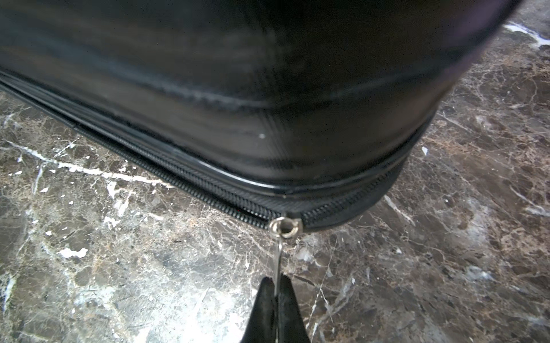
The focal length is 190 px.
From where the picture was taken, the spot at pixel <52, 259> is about 19.4 cm away.
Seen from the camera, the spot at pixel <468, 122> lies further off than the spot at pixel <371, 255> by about 3.2 cm.
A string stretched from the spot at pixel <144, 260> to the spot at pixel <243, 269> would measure 9.6 cm.
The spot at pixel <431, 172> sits 18.1 cm from the camera.
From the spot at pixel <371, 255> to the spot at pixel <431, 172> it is 9.5 cm.
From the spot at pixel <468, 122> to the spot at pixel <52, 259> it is 43.9 cm.
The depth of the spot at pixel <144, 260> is 18.2 cm.
